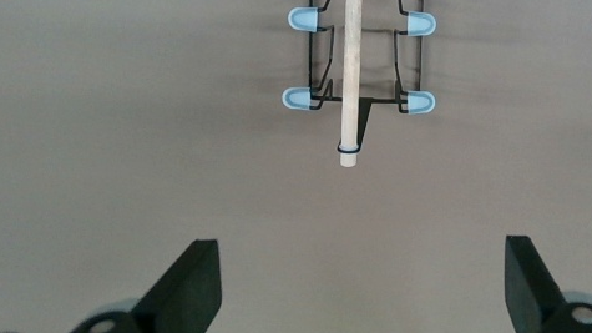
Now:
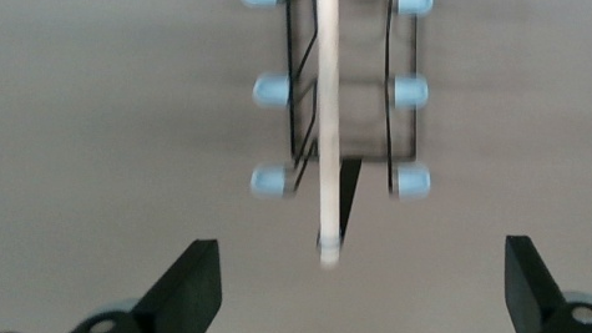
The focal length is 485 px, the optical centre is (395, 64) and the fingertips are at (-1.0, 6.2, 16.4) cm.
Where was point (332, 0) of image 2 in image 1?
out of view
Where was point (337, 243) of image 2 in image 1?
[355, 149]
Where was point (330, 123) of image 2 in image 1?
[354, 44]
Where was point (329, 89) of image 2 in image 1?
[354, 14]
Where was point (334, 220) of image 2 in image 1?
[353, 127]
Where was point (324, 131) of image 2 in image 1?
[348, 52]
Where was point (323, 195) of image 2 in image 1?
[345, 104]
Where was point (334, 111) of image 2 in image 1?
[358, 34]
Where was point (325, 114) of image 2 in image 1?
[350, 37]
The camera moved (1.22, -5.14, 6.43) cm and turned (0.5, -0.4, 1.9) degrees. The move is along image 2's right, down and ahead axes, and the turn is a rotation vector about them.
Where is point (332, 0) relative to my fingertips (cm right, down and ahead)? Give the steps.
In image 1: out of view, so can't triangulate
Estimated depth ≈ 31.4 cm
Right of the camera = (x − centre x) × depth / focal length = (332 − 395) × 31.4 / 485 = -4.1 cm
Down from the camera = (y − centre y) × depth / focal length = (0 − 64) × 31.4 / 485 = -4.1 cm
From the fingertips = (right, down, depth) − fingertips = (-4.1, -4.1, 31.4) − (-1.0, 6.2, 16.4) = (-3.1, -10.3, 15.0) cm
Is that point where the fingertips would close? no
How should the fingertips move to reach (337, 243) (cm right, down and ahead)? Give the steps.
In image 1: (355, 149)
Lens distortion: small
With the camera's turn undone = (355, 149) rotated by (-0.5, 0.4, -1.9) degrees = (361, 155)
Shift in y = 155 − 243 = -88 px
Pixels from centre = 155 − 64 = 91 px
Depth = (focal length × move down − pixels from centre × move ahead) / shift = (485 × (-5.14) − 91 × 6.43) / (-88) = (-2492.9 − 585.13) / (-88) = -3078.03 / (-88) = 35.0 cm
Right of the camera = (x − centre x) × depth / focal length = (337 − 395) × 35.0 / 485 = -4.2 cm
Down from the camera = (y − centre y) × depth / focal length = (243 − 64) × 35.0 / 485 = 12.9 cm
From the fingertips = (right, down, depth) − fingertips = (-4.2, 12.9, 35.0) − (-1.0, 6.2, 16.4) = (-3.2, 6.7, 18.6) cm
Is that point where the fingertips would close? no
